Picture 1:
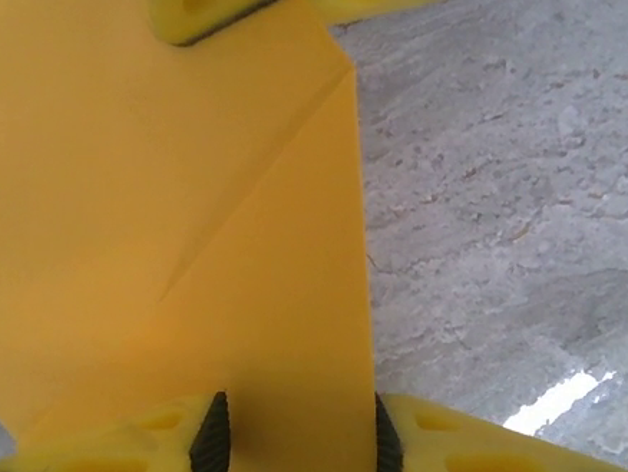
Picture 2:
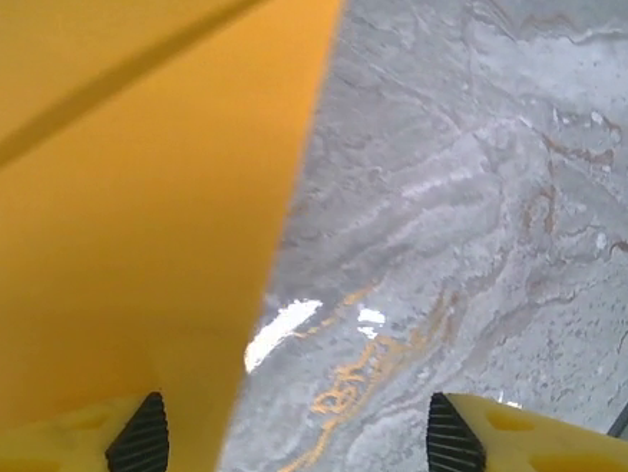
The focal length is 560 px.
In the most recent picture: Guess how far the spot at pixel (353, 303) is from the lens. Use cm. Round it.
14 centimeters
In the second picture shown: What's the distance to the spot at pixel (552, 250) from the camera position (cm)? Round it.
18 centimeters
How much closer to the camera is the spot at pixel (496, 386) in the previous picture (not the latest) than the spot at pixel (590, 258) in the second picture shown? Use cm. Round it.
7 centimeters
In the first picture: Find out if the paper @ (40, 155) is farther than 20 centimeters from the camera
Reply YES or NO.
NO
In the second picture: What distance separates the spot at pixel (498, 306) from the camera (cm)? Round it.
17 centimeters
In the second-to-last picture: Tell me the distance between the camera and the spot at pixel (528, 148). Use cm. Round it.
13 centimeters
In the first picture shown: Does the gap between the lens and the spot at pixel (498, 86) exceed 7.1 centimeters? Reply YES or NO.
YES
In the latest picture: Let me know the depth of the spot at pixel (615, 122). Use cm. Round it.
20 centimeters
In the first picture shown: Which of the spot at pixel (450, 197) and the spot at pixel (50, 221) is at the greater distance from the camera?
the spot at pixel (450, 197)
